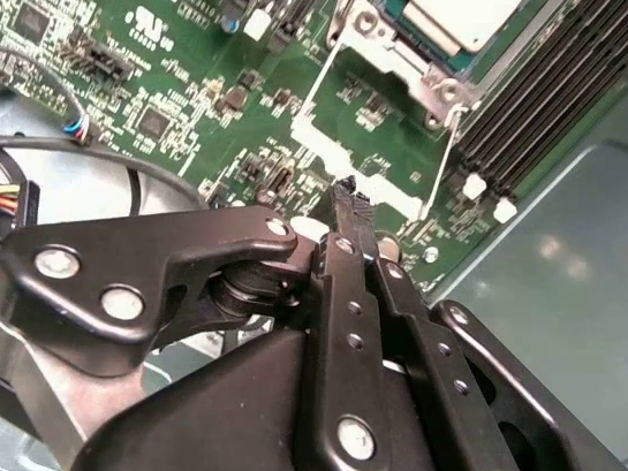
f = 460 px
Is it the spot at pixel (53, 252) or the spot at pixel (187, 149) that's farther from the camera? the spot at pixel (187, 149)
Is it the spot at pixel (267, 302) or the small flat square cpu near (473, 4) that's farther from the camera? the small flat square cpu near (473, 4)
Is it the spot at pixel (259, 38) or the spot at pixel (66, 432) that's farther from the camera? the spot at pixel (259, 38)
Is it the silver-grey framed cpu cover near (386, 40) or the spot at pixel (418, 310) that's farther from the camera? the silver-grey framed cpu cover near (386, 40)
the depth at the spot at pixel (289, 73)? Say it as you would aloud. one hundred ninety-four millimetres
